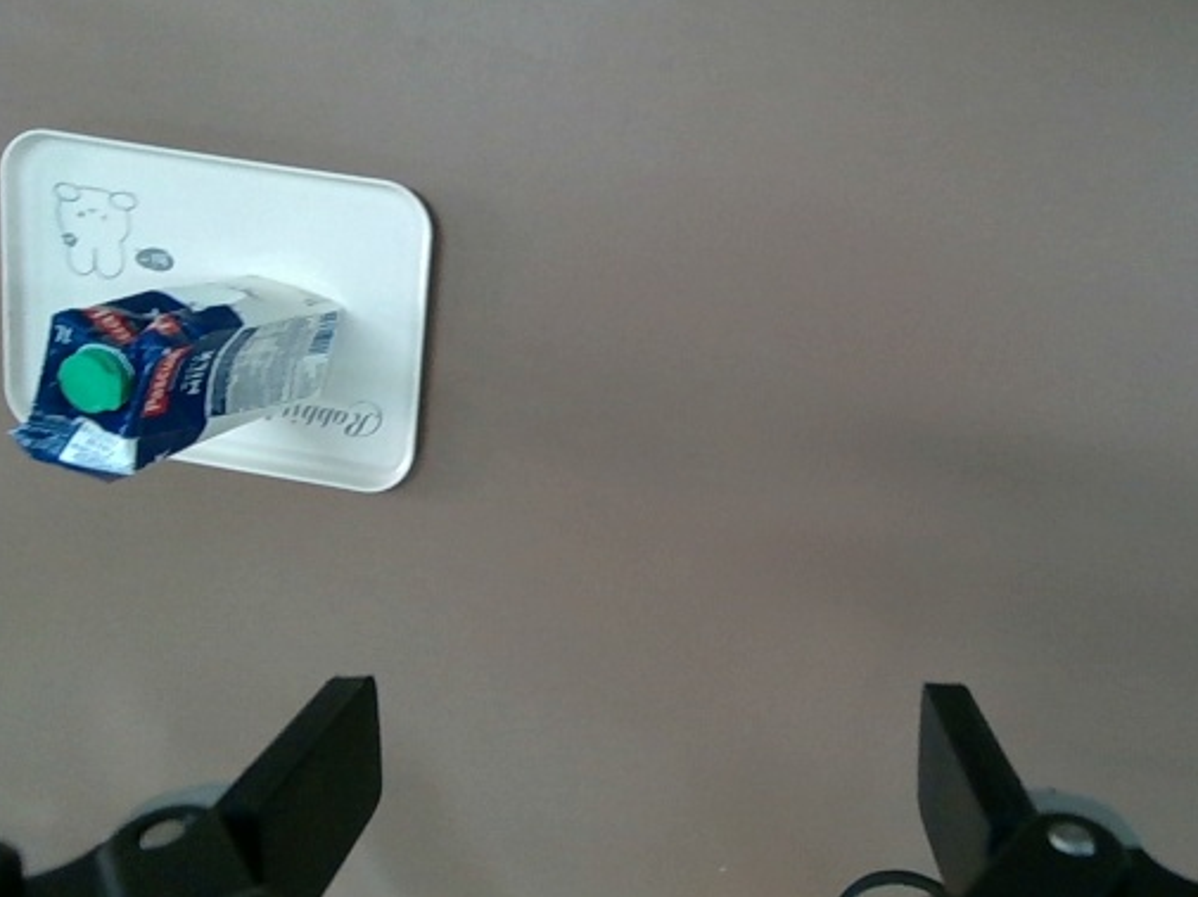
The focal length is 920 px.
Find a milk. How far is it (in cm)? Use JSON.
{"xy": [181, 369], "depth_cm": 49.0}
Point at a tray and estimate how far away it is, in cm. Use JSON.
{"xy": [240, 202], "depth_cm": 63.2}
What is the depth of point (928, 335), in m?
0.609
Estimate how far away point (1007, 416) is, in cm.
61.5
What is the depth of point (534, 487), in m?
0.655
